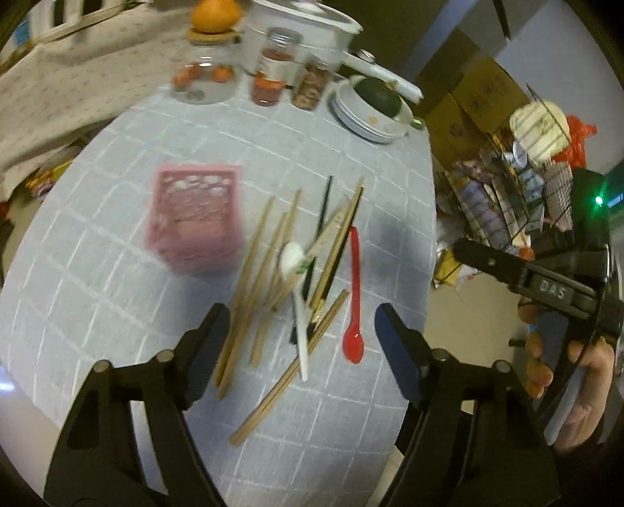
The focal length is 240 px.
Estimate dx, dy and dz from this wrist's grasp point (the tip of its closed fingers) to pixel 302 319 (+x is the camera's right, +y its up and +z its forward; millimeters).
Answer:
(1, -45, 125)

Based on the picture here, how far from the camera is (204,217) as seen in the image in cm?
24.0

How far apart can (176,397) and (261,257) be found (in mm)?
215

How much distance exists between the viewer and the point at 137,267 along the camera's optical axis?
21.3 cm

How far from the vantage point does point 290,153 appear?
0.347 m

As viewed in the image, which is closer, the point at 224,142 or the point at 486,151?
the point at 224,142

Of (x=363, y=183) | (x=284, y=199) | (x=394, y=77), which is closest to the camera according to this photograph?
(x=284, y=199)

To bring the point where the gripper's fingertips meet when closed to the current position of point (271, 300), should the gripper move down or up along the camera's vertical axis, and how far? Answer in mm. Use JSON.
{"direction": "down", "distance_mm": 24}

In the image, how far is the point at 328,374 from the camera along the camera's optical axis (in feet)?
0.804

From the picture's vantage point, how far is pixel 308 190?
331mm

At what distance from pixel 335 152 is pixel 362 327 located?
0.923 ft

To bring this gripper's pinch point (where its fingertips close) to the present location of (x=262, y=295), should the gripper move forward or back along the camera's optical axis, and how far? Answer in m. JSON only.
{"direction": "forward", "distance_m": 0.124}

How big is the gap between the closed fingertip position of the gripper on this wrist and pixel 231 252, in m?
0.090

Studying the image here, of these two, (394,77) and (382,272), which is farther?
(394,77)

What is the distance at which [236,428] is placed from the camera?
18.8 cm

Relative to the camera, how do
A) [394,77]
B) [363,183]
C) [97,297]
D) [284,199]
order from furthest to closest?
[394,77] > [363,183] > [284,199] > [97,297]

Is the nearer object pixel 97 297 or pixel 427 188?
pixel 97 297

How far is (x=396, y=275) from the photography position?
1.089ft

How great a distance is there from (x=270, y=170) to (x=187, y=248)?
0.630ft

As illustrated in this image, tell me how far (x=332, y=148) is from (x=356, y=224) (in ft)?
0.481

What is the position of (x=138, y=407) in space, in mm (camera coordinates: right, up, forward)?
(-165, -163, 158)

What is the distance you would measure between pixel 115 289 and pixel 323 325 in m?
0.238

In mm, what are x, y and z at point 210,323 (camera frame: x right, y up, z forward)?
(-39, -33, 93)

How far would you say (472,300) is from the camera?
0.728 m

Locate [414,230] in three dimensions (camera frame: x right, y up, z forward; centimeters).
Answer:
(19.7, 2.7, 38.3)

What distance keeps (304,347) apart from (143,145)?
1.114 feet

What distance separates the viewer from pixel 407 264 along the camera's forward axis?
1.142ft
